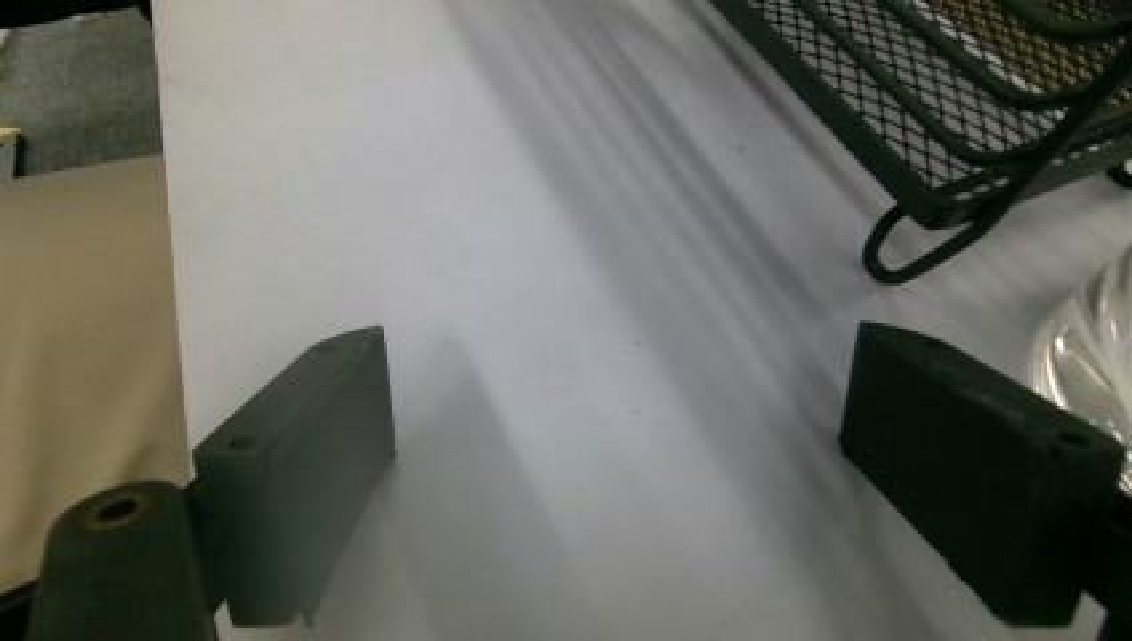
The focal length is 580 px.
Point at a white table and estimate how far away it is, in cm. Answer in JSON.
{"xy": [535, 201], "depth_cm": 13.0}
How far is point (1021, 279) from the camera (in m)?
0.114
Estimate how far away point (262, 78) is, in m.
0.158
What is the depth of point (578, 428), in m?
0.104
